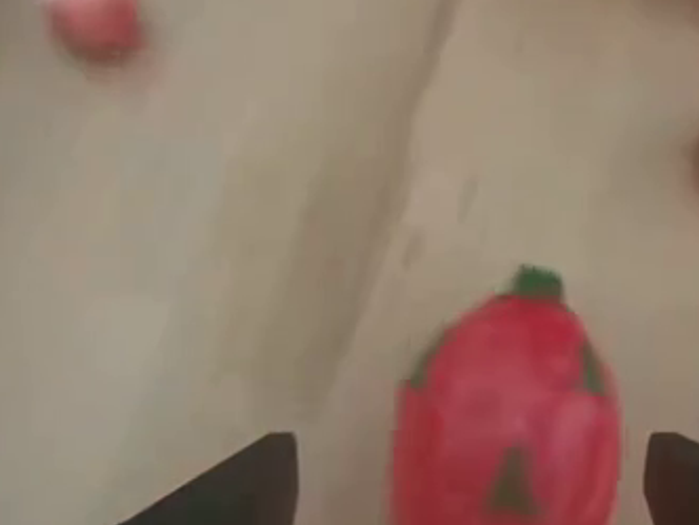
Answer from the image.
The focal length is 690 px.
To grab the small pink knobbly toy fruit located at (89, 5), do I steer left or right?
left
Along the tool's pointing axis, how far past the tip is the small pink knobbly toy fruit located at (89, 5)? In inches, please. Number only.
4.0
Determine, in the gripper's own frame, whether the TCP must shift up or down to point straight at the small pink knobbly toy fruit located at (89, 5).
up
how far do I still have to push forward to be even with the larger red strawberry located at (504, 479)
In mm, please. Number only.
9
